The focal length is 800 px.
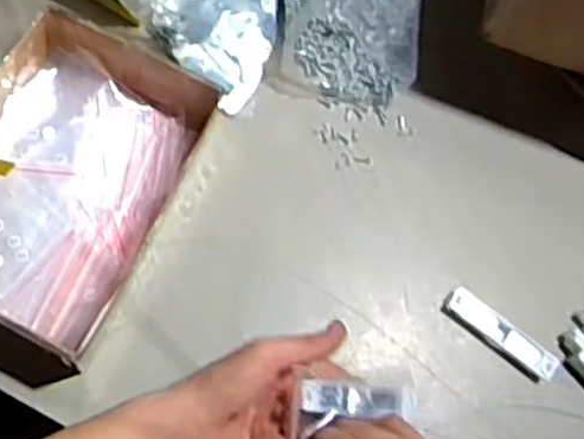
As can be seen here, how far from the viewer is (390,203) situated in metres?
0.725

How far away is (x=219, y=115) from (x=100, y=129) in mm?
111

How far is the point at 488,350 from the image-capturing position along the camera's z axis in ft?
2.295

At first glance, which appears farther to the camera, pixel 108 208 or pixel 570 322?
pixel 570 322

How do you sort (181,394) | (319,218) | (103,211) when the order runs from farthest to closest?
(319,218)
(103,211)
(181,394)

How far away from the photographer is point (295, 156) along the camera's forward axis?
0.725 m

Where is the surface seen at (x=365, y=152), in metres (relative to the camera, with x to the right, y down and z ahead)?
(0.064, -0.061, 0.733)

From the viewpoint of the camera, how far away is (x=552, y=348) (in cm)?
70.8

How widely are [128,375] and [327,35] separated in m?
0.355

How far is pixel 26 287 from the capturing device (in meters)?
0.622

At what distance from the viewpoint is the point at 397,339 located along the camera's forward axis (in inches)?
27.24

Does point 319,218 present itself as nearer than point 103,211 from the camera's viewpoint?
No

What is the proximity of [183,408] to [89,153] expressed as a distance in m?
0.229

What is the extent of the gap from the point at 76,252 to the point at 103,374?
9.9cm

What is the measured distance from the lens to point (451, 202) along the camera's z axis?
724mm

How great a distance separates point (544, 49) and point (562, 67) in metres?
0.025

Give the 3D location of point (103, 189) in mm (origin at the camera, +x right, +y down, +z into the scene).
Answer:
(-156, -24, 652)

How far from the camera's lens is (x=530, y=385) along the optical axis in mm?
699

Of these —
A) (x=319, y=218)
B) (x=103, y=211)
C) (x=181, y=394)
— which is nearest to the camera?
(x=181, y=394)

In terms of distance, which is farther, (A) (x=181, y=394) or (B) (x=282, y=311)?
(B) (x=282, y=311)

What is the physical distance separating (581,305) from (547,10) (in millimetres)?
247

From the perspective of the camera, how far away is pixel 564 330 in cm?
71.4

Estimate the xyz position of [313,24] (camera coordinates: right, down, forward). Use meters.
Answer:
(0.020, -0.181, 0.741)
